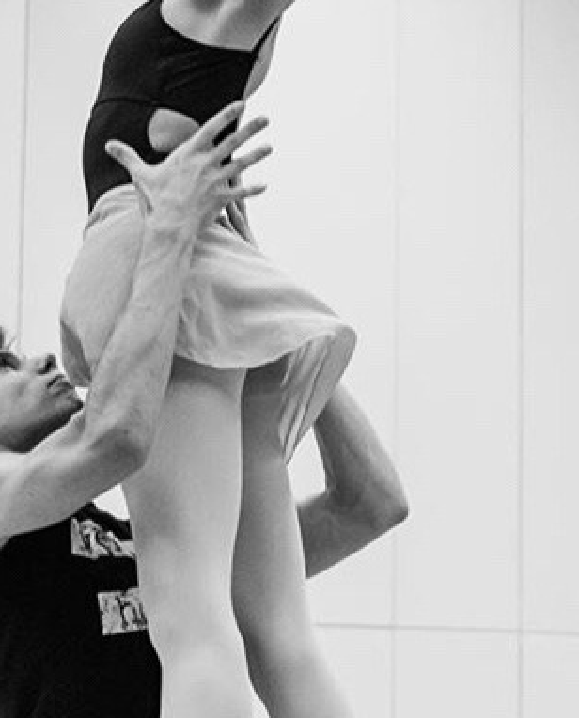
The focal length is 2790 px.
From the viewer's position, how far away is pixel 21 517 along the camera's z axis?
4.07 m

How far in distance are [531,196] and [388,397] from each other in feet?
2.14

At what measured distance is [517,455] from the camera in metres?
6.88

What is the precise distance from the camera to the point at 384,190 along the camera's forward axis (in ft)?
22.7

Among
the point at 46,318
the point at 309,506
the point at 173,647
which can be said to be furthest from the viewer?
the point at 46,318

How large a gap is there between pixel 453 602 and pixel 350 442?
94.5 inches

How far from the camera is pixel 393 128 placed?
696 centimetres

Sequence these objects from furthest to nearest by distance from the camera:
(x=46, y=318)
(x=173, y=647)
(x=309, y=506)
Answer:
(x=46, y=318) > (x=309, y=506) > (x=173, y=647)

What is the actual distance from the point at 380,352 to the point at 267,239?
0.39 metres

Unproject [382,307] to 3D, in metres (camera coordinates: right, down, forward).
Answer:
(0.23, -0.13, 6.85)

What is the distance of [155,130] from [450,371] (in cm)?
305

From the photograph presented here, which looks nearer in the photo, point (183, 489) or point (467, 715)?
point (183, 489)

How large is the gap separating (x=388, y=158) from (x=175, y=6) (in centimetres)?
304

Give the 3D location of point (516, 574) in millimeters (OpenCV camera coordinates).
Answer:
(550, 523, 6800)

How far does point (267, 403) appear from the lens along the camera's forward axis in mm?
4003

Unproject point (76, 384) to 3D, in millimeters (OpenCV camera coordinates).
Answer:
(-324, 39, 4220)

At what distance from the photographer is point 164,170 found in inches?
149

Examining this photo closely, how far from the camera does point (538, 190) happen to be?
7016 millimetres

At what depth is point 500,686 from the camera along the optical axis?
673 centimetres

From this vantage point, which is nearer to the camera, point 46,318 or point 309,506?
point 309,506

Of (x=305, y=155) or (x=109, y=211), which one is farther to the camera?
(x=305, y=155)

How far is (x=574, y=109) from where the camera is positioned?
709 cm

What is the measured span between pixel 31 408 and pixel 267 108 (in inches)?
99.8
